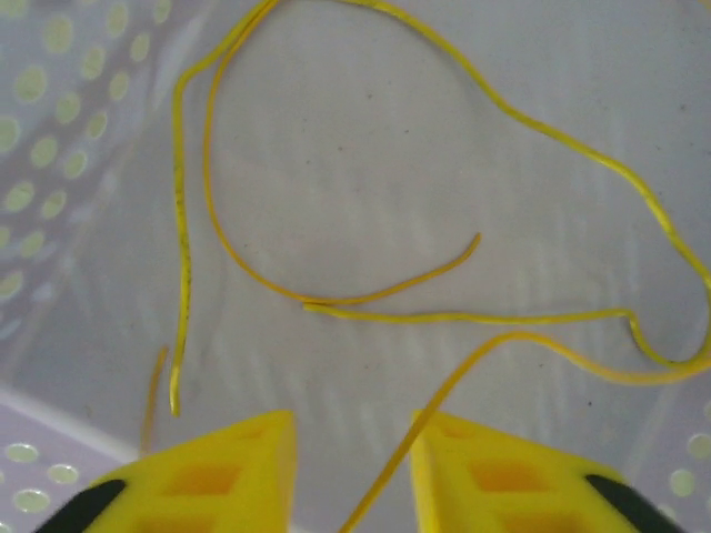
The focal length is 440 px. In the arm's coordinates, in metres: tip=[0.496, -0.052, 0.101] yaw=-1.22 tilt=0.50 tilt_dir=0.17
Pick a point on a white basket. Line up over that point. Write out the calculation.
White basket: at (363, 158)
Where the gripper would land: (332, 368)
Offset right in the image ≈ 0.012 m
Offset up in the image ≈ 0.080 m
Image right, in the arm's axes = (cos(yaw), sin(yaw)) = (cos(-1.22), sin(-1.22)) = (0.344, -0.939)
Image up, in the arm's axes = (-sin(yaw), cos(yaw)) = (0.939, 0.344)
Move = offset right · image right + offset up · image up = 0.012 · (0.344, -0.939) + 0.080 · (0.939, 0.344) = (0.079, 0.016) m
Target = tip + move = (0.496, -0.052) + (0.079, 0.016) = (0.575, -0.036) m
Length of the move = √(0.079² + 0.016²) = 0.081 m
Lined up before moving (within 0.02 m)? 0.081 ≥ 0.02, so no
